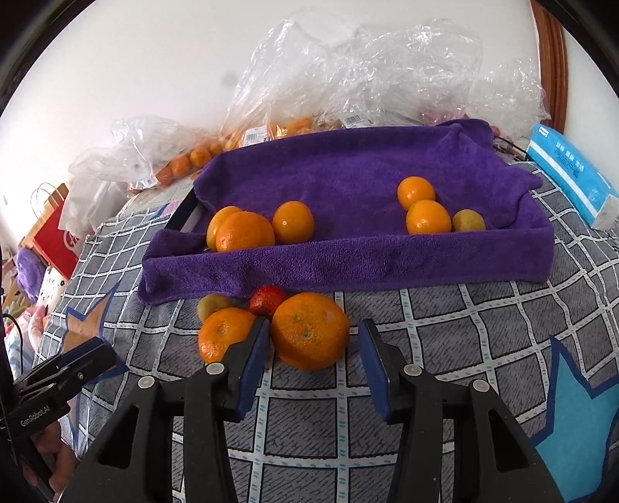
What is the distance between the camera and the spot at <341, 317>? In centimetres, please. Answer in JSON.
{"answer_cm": 11.7}
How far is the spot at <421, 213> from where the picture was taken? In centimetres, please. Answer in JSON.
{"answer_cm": 14.8}
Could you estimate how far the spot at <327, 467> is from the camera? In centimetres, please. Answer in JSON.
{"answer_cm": 8.2}
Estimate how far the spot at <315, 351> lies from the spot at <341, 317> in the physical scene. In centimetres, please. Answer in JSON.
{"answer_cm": 2.2}
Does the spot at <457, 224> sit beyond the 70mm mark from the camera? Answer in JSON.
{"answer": true}
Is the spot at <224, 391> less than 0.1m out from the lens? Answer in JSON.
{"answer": true}
